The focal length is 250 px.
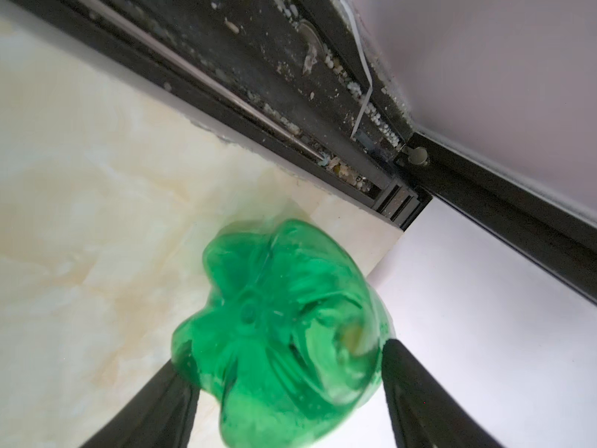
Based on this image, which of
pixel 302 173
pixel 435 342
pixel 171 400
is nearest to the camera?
pixel 171 400

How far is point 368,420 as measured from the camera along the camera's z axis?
241 mm

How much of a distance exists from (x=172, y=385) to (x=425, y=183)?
207 mm

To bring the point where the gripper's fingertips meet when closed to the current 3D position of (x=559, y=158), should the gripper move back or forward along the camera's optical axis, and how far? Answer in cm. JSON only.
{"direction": "forward", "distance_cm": 3.1}

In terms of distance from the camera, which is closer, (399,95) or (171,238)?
(171,238)

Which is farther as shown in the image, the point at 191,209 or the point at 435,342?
the point at 435,342

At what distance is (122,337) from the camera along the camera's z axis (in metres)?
0.098

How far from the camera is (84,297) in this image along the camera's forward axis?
0.078 meters

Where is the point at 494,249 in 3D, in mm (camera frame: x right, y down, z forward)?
(151, 18, 199)

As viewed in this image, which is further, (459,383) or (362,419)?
(362,419)

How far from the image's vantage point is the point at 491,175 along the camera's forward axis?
0.583ft

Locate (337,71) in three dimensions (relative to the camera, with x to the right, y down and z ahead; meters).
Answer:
(0.021, -0.077, 0.132)

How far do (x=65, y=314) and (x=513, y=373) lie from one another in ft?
0.855

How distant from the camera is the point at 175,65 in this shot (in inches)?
2.72

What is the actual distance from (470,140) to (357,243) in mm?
101

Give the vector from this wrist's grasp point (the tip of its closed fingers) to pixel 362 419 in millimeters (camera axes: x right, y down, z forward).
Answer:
(64, 123, 148)

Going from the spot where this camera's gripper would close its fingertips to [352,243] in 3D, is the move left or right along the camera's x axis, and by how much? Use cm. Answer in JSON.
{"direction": "right", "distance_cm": 3.8}

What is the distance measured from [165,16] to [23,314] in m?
0.087

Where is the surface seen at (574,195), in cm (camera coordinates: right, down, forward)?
(15.2, -1.5, 14.3)

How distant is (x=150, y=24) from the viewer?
0.197ft

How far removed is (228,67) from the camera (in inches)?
3.05

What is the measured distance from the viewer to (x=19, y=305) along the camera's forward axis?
0.223ft

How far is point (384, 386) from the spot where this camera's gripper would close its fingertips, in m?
0.038

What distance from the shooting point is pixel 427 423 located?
0.228 feet

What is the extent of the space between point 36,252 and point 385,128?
19.5cm

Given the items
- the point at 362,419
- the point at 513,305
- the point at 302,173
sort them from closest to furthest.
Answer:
1. the point at 302,173
2. the point at 513,305
3. the point at 362,419

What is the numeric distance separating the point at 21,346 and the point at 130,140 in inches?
2.83
